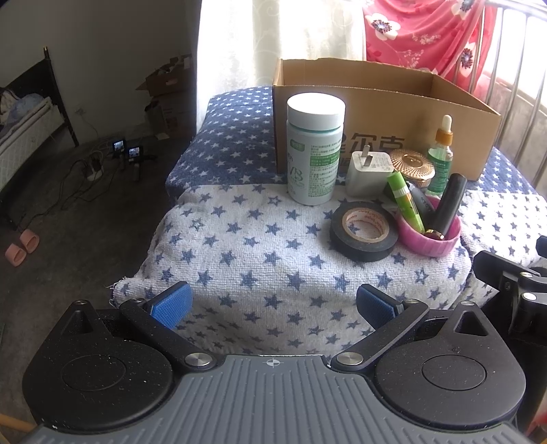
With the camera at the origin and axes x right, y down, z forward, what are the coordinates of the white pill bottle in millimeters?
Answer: 32, -88, 190
